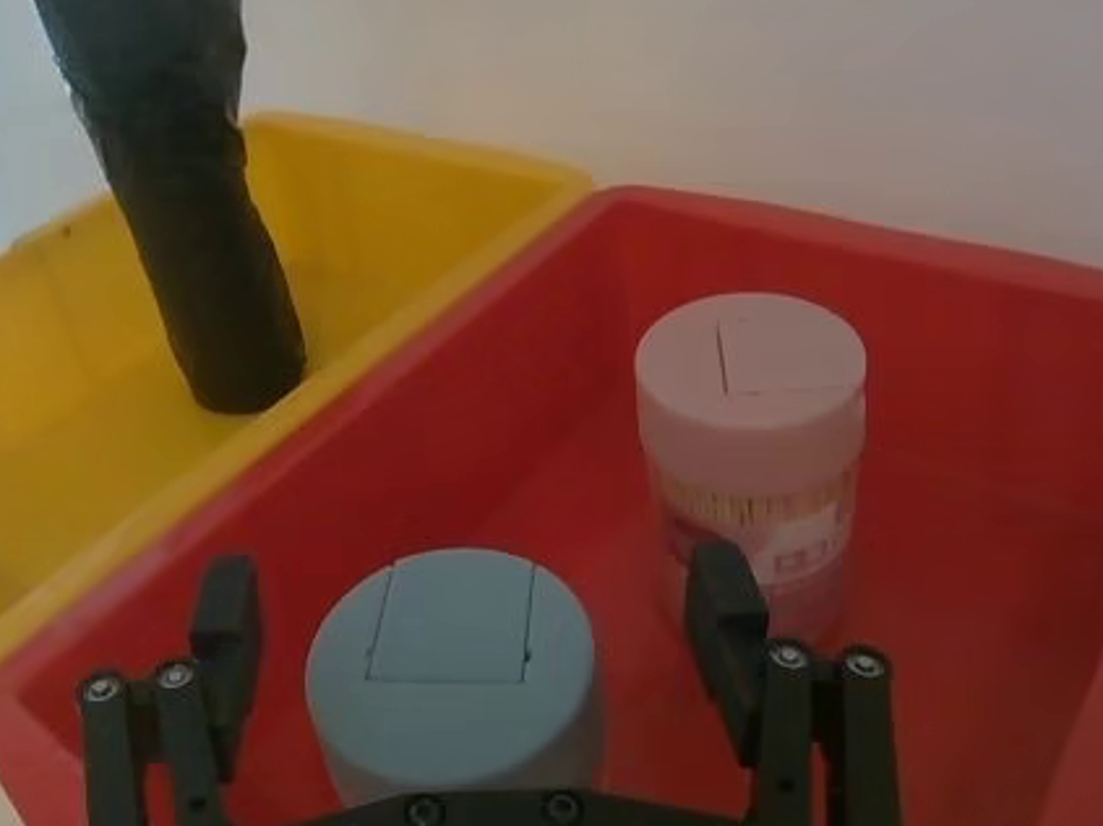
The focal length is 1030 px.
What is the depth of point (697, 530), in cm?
23.3
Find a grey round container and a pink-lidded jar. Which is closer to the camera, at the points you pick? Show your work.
Grey round container: at (449, 665), depth ≈ 17.2 cm
Pink-lidded jar: at (754, 426), depth ≈ 21.1 cm
Depths: 17.2 < 21.1
Answer: grey round container
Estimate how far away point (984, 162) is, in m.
0.334
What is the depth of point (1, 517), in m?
0.353
